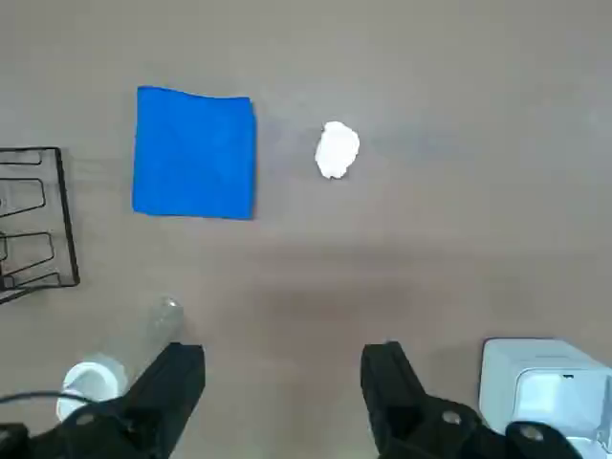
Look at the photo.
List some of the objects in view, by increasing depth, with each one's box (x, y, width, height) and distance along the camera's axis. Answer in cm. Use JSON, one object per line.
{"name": "white plastic container", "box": [56, 298, 128, 123], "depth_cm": 41.1}
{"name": "blue cloth", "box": [132, 86, 124, 133], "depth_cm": 55.7}
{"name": "crumpled white tissue", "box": [315, 121, 45, 58], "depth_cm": 56.0}
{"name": "white plastic container", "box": [479, 339, 133, 119], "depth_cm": 56.0}
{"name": "black wire rack", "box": [0, 146, 80, 158], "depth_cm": 61.1}

